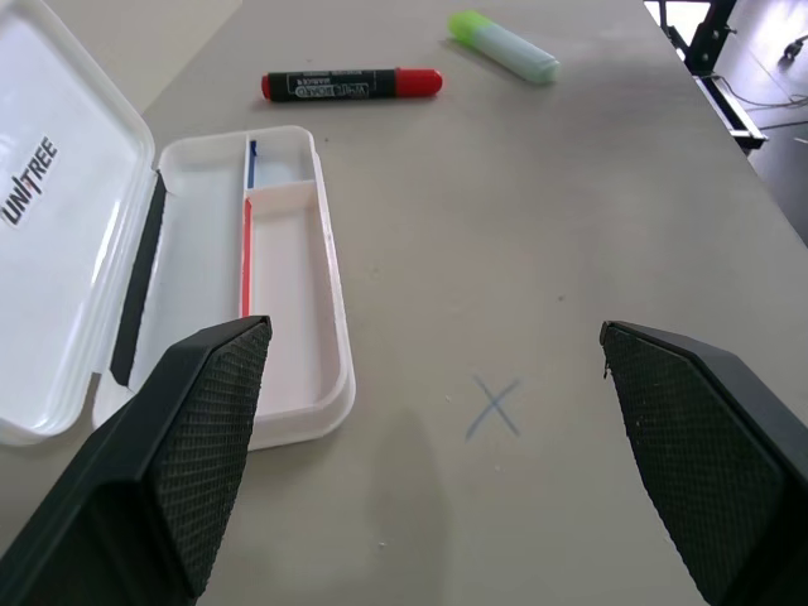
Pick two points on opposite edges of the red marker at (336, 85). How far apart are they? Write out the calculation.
Physical span ~ 12.8 cm
Endpoints: (261, 88), (442, 81)
Span in pixels = sqrt((442 - 261)**2 + (88 - 81)**2) = 181 px
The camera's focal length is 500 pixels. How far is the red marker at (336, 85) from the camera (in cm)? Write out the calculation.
Distance from the camera = focal length * physical span / span in pixels = 500 * 12.8 / 181 = 35.4 cm
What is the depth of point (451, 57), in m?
0.40
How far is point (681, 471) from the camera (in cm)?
7.5
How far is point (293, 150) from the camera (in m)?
0.30
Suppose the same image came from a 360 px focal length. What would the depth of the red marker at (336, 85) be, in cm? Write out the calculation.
Distance from the camera = focal length * physical span / span in pixels = 360 * 12.8 / 181 = 25.5 cm
